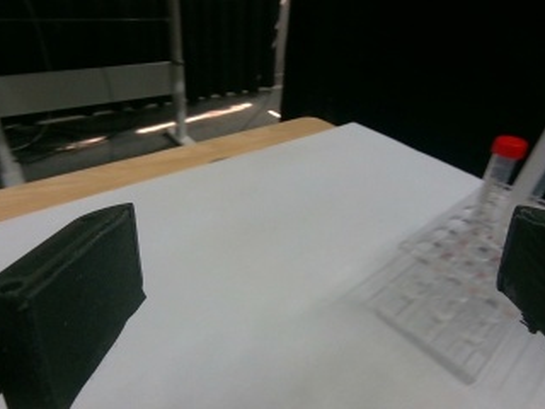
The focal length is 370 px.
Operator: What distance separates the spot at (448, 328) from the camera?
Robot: Roughly 27 centimetres from the viewpoint.
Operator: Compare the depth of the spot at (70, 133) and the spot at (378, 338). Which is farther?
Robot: I think the spot at (70, 133).
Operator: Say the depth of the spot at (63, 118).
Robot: The depth is 198 centimetres.
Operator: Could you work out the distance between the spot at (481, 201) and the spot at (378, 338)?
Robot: About 14 centimetres apart.
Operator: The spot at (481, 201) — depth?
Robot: 30 centimetres or so.
